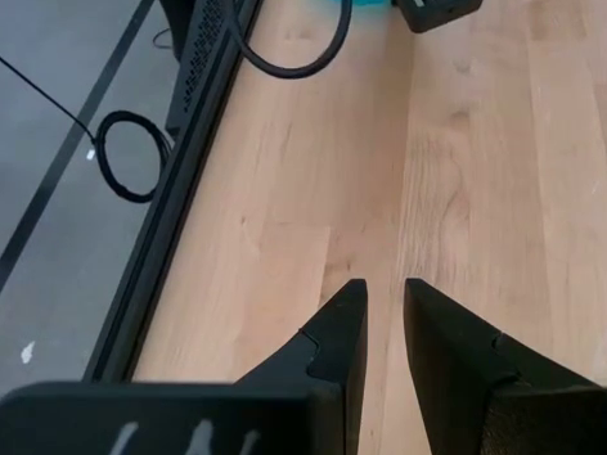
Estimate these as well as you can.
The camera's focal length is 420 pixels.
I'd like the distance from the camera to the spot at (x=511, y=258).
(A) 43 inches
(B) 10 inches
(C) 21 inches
B
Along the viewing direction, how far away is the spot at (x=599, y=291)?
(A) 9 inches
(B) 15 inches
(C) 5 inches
A
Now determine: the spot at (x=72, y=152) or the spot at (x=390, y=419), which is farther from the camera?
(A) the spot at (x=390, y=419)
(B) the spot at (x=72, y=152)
B
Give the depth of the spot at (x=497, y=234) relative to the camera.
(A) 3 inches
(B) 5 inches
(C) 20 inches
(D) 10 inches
D
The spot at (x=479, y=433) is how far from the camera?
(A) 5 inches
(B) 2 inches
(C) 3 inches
B
